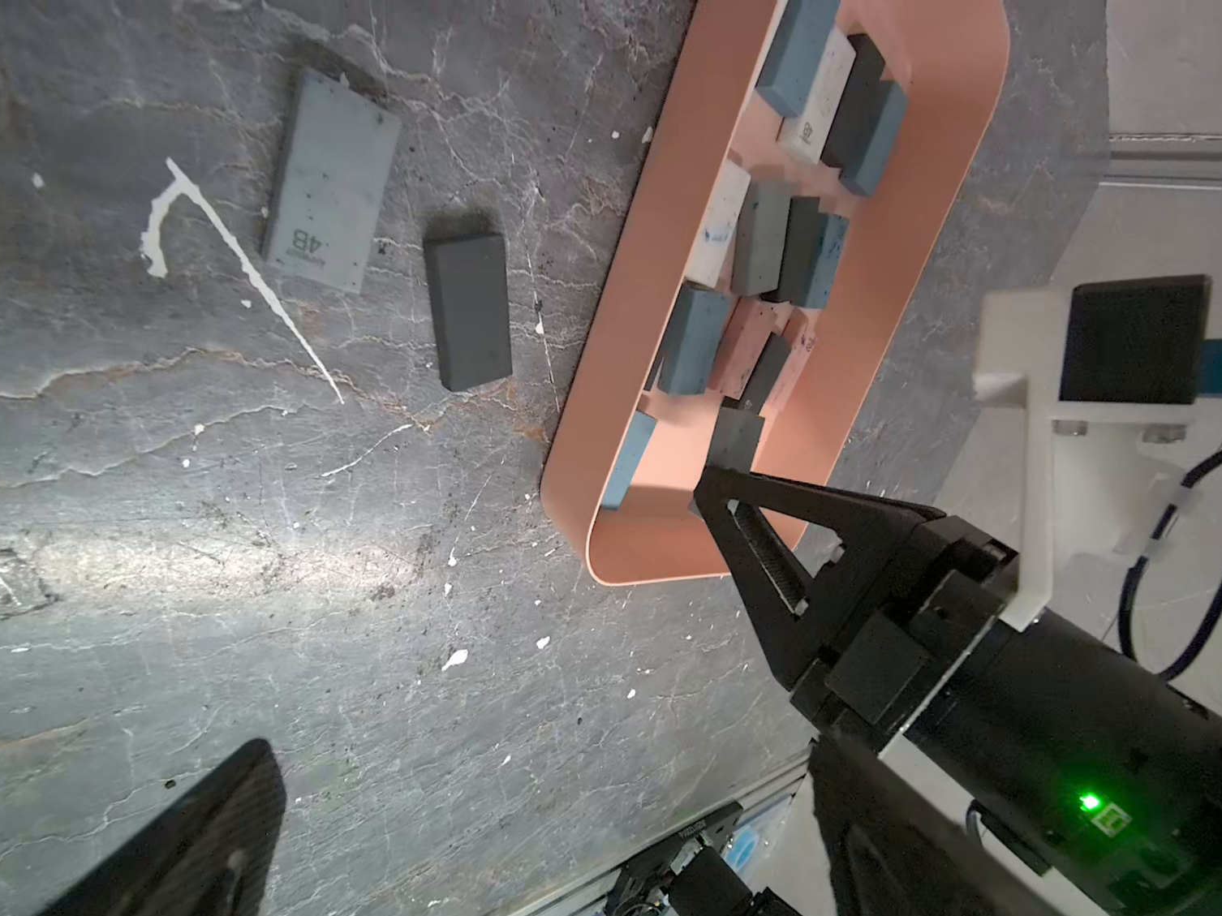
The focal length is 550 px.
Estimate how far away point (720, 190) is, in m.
0.214
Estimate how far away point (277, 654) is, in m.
0.188
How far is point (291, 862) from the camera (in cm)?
22.9
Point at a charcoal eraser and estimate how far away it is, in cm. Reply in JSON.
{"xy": [468, 311], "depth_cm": 17.6}
